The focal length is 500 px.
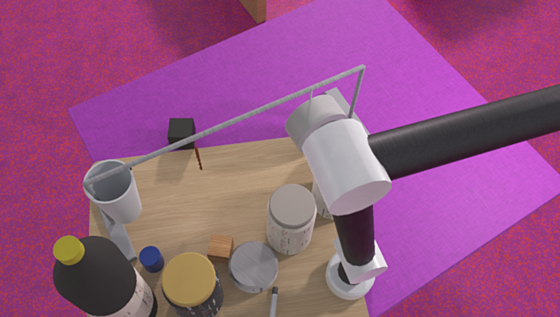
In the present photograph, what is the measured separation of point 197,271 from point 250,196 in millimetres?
232

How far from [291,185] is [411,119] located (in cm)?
37.0

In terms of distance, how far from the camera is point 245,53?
112.1 centimetres

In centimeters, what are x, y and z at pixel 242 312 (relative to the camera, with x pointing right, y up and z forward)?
(-6.3, -26.0, 84.0)

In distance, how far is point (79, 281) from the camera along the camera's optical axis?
0.59 meters

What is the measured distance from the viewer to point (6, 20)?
6.591 feet

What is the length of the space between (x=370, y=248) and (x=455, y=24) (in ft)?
5.42

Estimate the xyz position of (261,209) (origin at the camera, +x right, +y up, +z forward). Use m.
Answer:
(-0.034, -0.096, 0.933)

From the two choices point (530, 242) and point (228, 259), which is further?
point (530, 242)

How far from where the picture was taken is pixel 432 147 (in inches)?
18.23

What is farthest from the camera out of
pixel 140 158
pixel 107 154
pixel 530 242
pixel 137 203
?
pixel 530 242

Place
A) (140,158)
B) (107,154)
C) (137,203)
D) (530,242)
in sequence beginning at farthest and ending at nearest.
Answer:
1. (530,242)
2. (107,154)
3. (137,203)
4. (140,158)

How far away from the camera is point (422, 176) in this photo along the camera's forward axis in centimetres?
97.7

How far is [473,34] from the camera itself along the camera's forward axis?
2032mm

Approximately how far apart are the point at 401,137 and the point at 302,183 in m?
0.51

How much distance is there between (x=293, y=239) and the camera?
817mm

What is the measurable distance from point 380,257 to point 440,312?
0.87 meters

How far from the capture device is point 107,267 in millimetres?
614

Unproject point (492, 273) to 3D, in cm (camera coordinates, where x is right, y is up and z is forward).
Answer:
(65.9, -35.6, 154.4)

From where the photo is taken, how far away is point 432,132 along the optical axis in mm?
467

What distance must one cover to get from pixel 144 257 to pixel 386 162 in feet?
1.74

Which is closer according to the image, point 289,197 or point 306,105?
point 289,197

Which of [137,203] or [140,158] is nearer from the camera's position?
[140,158]
